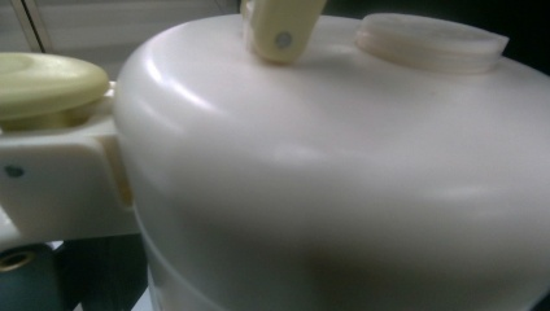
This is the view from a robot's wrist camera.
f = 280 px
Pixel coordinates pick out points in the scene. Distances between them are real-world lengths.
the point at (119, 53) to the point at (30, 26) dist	29.3 cm
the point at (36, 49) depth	103.3 cm
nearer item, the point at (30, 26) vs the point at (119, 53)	the point at (30, 26)
